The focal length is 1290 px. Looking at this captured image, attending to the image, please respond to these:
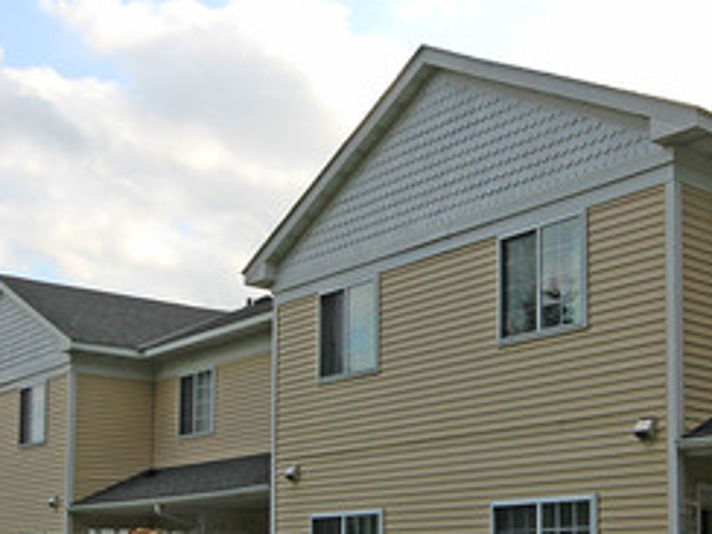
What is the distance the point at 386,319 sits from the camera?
1654 cm

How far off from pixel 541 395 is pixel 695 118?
351 cm

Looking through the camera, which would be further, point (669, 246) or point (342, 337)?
point (342, 337)

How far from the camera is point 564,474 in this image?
13.3 m

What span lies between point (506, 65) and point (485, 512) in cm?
509

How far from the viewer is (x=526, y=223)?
14390 mm

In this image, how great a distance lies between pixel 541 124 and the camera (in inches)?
565

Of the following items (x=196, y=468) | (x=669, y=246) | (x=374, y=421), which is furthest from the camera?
(x=196, y=468)

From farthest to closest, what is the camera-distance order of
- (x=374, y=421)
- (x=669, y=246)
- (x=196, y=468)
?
(x=196, y=468) → (x=374, y=421) → (x=669, y=246)

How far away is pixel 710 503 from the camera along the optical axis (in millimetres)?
12414

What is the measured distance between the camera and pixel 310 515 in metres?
17.6

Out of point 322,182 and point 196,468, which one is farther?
point 196,468

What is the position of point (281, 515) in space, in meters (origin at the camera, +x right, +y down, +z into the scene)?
(-1.01, 3.47, 18.25)

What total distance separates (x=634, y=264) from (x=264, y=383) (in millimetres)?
10053

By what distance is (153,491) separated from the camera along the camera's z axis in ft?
73.7

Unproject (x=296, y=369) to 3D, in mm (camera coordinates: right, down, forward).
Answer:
(-816, 1449, 18465)

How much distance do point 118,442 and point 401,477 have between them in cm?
1033

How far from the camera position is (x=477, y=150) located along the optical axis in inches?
604

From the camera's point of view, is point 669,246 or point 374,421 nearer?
point 669,246

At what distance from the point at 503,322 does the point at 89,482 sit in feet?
39.9

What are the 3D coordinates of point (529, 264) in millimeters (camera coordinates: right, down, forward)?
(1952, -32, 14339)

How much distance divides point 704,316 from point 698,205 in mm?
1123

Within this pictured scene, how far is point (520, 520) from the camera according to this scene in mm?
13859
